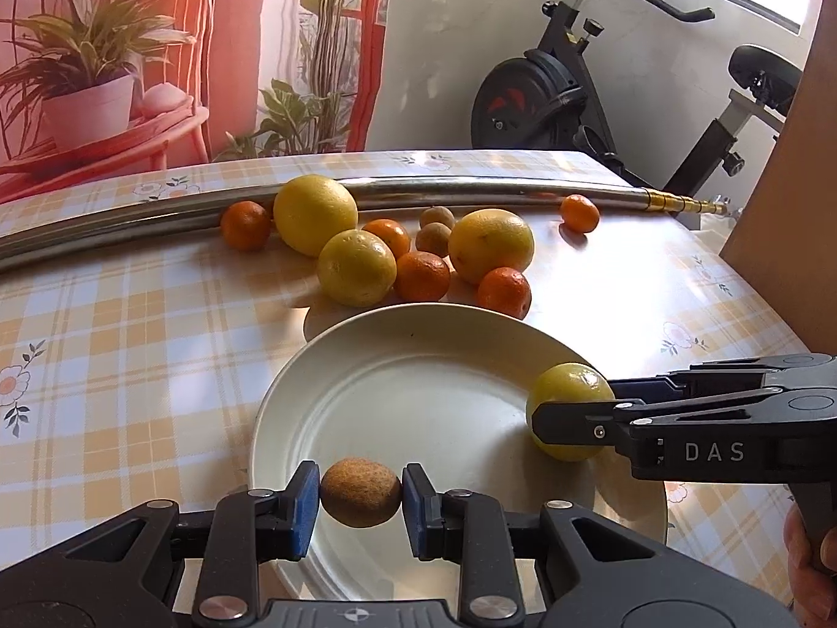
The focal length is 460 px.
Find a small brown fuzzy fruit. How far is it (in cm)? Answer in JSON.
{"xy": [361, 492], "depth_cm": 13.6}
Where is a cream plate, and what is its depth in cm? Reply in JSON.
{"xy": [404, 379], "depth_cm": 24.3}
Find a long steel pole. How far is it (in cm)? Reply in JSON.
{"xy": [122, 225], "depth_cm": 29.4}
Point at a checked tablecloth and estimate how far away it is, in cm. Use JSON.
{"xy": [60, 348], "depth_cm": 23.7}
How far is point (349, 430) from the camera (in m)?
0.218
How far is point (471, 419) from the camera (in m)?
0.232
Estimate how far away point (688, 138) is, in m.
0.928
